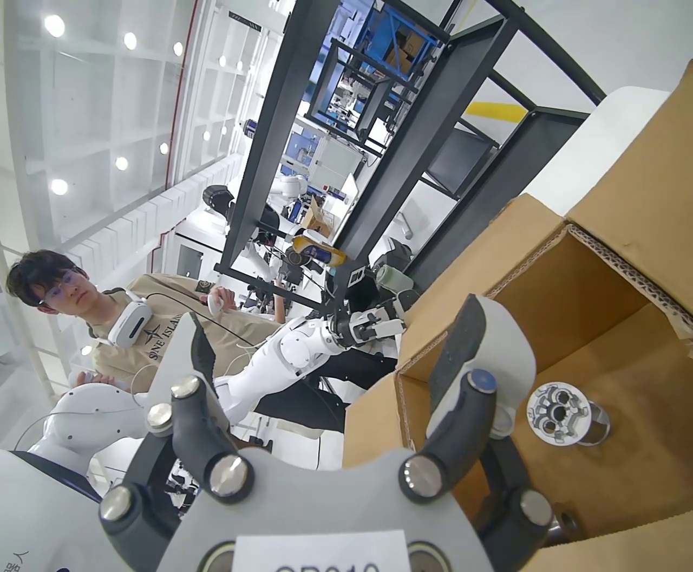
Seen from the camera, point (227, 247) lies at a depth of 26.5 in.
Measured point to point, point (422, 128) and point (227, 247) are 22.2 in apart.
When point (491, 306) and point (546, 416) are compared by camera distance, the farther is point (546, 416).
